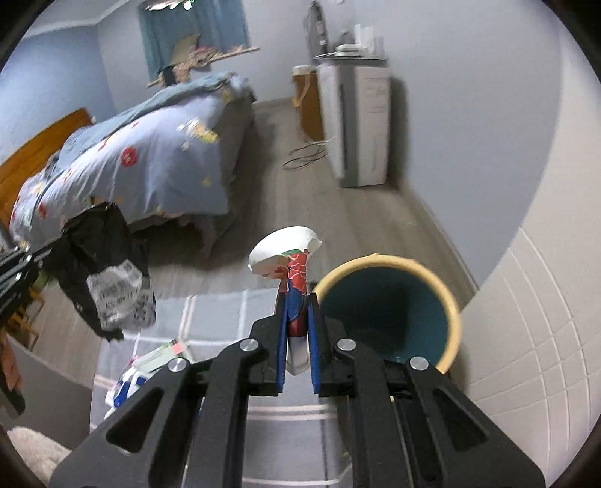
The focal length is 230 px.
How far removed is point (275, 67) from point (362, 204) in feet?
8.608

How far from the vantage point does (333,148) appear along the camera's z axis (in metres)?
1.041

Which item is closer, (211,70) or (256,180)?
(256,180)

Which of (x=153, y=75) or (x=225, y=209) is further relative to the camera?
(x=153, y=75)

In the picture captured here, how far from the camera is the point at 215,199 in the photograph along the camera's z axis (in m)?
0.728

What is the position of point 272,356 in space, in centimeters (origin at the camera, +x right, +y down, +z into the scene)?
(-0.9, 3.9, 7.5)

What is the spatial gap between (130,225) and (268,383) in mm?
1029

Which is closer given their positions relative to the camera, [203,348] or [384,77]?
[203,348]

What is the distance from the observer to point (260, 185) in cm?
116.7

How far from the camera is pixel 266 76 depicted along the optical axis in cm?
243.1

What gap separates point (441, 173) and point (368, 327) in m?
0.544

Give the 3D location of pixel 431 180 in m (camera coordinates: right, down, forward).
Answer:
(0.480, -0.236, 0.706)

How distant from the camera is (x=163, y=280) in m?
0.799

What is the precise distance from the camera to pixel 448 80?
0.424m

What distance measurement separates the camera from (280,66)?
2.340 m

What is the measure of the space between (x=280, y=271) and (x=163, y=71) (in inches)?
140.52

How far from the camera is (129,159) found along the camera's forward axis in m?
0.623

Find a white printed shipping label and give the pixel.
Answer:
[118,297]
